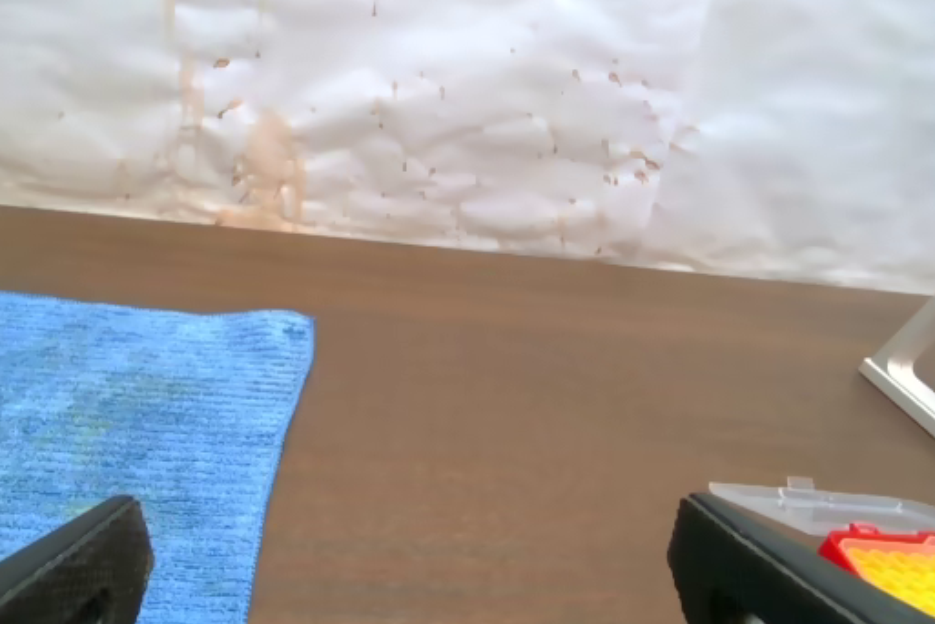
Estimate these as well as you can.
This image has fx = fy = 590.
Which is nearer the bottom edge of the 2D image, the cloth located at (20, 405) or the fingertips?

the fingertips

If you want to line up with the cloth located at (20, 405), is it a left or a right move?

left

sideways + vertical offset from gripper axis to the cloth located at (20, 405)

23.7 centimetres to the left, then 13.0 centimetres down

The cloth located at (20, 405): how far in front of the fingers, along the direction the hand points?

20.2 centimetres

